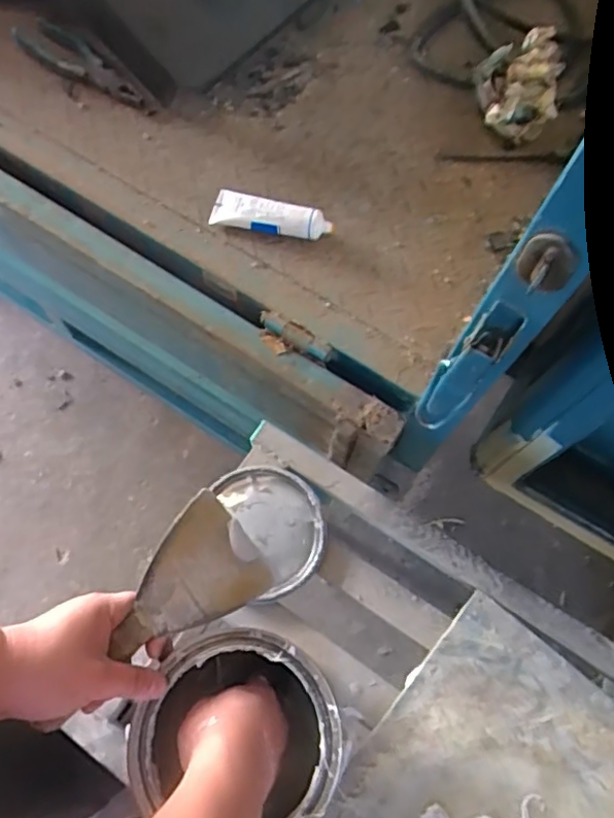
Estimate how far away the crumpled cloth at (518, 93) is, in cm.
77.7
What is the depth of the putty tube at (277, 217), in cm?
73.4
